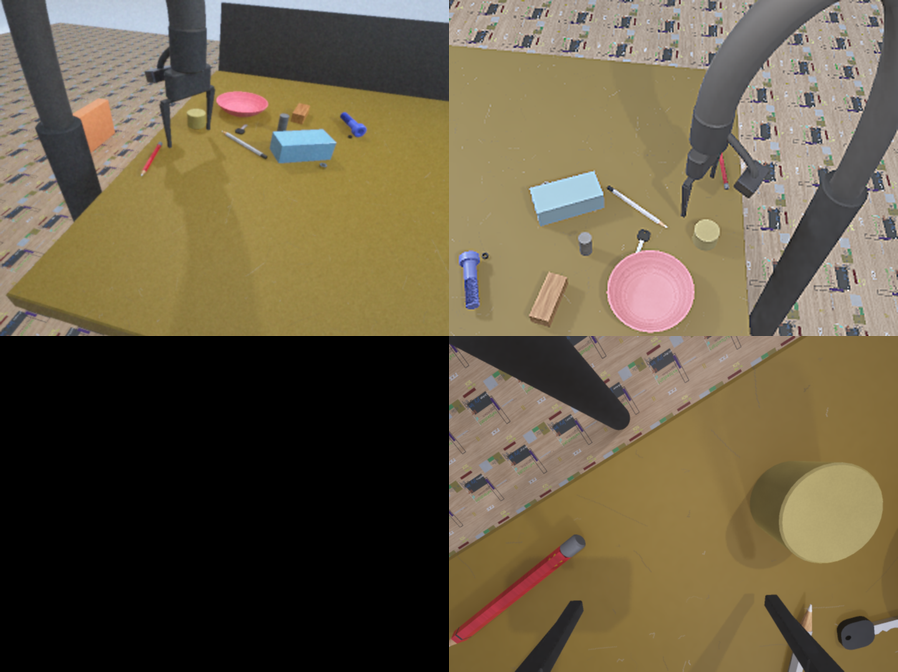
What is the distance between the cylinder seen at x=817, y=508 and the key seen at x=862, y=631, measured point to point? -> approximately 0.118 meters
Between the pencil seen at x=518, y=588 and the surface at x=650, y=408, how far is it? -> approximately 0.764 meters
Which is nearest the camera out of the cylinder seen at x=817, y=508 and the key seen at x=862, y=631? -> the cylinder
